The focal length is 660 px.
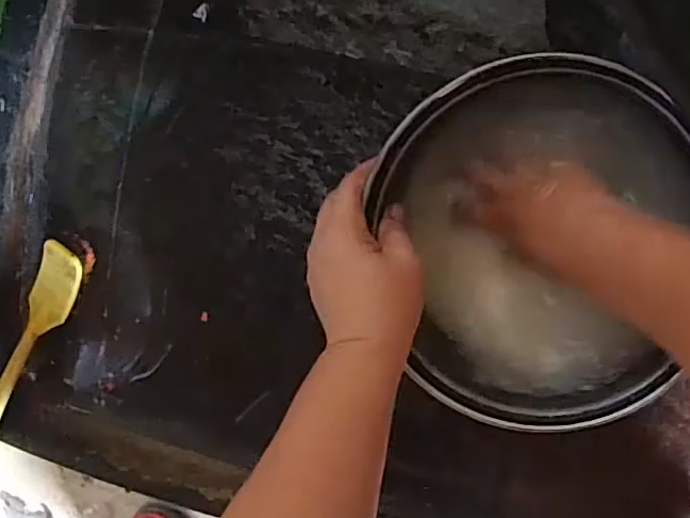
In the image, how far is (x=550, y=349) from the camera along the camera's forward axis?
434mm

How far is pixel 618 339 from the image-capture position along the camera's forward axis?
1.367 feet

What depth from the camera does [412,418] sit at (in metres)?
0.576

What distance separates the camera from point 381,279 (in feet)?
1.212

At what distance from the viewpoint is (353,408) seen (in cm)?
32.8

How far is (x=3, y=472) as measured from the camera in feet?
1.937

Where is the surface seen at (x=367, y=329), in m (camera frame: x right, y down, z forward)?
(0.012, 0.038, 0.359)

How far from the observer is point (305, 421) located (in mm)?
324

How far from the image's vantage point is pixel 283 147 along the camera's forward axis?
54.4 centimetres

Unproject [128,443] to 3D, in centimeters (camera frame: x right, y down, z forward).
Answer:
(-21.5, 16.6, 59.4)

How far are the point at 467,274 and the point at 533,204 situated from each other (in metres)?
0.086

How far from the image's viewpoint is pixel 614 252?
0.337m

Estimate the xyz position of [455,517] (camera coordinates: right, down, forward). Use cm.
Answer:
(9.6, 23.2, 55.3)
